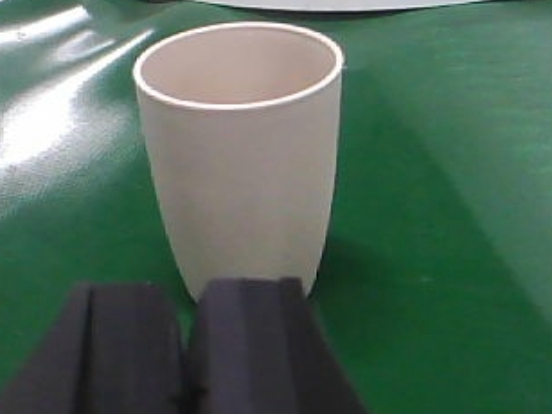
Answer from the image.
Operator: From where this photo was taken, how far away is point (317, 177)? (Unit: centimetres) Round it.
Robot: Maybe 33 centimetres.
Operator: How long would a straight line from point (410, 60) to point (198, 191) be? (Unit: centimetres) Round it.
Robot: Roughly 28 centimetres.
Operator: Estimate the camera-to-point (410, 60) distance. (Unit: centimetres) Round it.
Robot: It's 56 centimetres away.
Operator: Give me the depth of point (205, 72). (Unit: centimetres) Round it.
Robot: The camera is 36 centimetres from point (205, 72).
